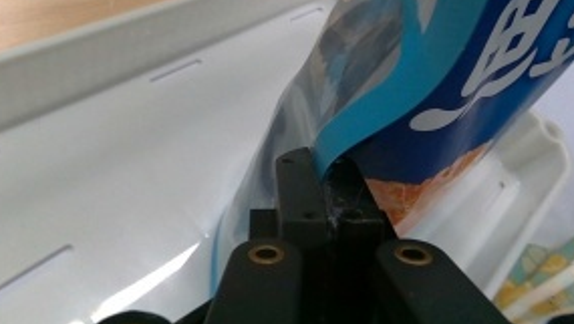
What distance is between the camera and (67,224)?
0.176 meters

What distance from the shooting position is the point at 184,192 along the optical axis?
0.204 metres

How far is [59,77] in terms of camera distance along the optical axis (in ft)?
0.631

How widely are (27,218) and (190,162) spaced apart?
7.5 cm

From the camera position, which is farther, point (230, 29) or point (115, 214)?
point (230, 29)

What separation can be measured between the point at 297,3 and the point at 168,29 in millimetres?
114

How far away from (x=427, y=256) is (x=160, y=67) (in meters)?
0.200

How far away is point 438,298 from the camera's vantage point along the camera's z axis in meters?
0.063

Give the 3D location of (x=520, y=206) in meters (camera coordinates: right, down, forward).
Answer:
(0.143, 0.027, 0.273)

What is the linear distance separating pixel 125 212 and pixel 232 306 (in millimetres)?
142

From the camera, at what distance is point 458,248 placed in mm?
247

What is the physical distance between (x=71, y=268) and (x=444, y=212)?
0.199 m

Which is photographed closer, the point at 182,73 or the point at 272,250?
the point at 272,250

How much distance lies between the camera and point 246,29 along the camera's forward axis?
0.278 meters

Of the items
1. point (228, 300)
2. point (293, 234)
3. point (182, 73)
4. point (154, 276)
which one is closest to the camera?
point (228, 300)

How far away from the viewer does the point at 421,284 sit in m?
0.067

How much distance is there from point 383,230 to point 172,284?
12.3 cm

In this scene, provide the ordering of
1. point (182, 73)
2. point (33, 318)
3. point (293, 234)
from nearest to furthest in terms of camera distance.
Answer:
point (293, 234) → point (33, 318) → point (182, 73)

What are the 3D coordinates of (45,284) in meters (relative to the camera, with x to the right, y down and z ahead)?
(-0.093, 0.047, 0.161)

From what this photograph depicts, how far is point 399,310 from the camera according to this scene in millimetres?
65

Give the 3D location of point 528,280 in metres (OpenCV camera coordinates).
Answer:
(0.127, 0.063, 0.232)

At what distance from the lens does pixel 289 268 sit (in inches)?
2.75
